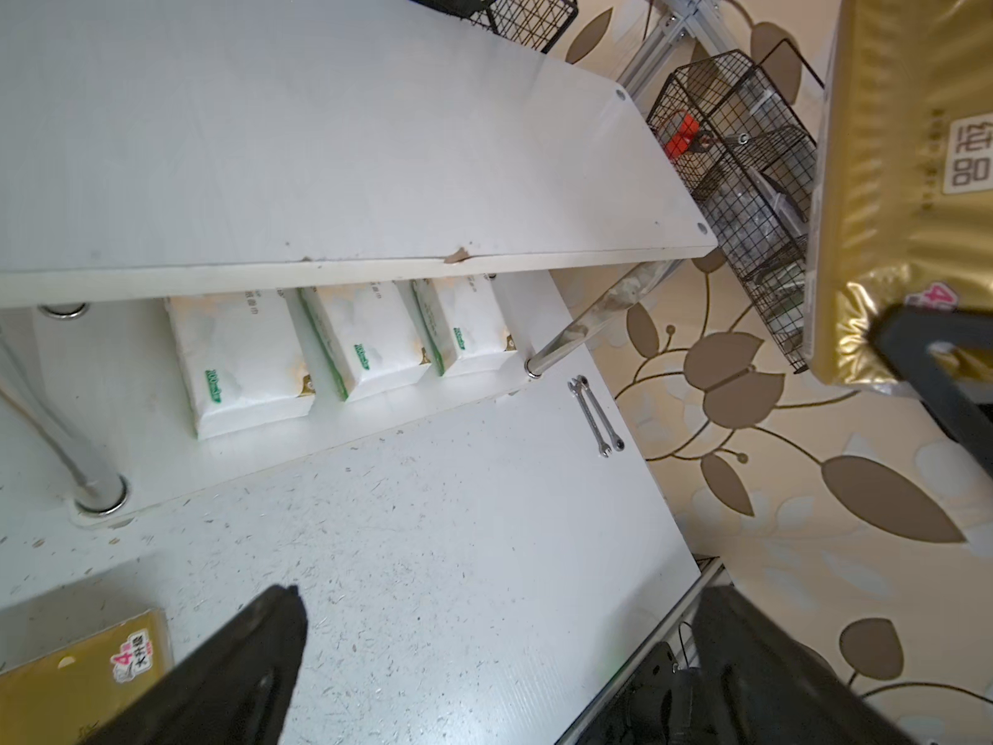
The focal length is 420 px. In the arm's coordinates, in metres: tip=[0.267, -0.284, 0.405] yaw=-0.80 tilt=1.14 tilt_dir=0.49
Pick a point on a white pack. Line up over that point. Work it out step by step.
White pack: at (249, 381)
Going straight down, the gripper lands at: (423, 623)
Gap right in the picture ≈ -0.081 m
Gap up in the picture ≈ 0.172 m
Picture right, in the arm's axes = (cos(yaw), sin(yaw)) = (cos(-0.80), sin(-0.80)) = (0.697, -0.717)
Picture up, in the arm's axes = (-sin(yaw), cos(yaw)) = (0.717, 0.697)
Move = gap right × picture right + gap up × picture up = -0.081 × (0.697, -0.717) + 0.172 × (0.717, 0.697) = (0.067, 0.178) m
New position = tip + move = (0.267, -0.284) + (0.067, 0.178) = (0.334, -0.106) m
Length of the move = √(0.067² + 0.178²) = 0.190 m
Lined up before the move (within 0.02 m)? 0.190 ≥ 0.02, so no
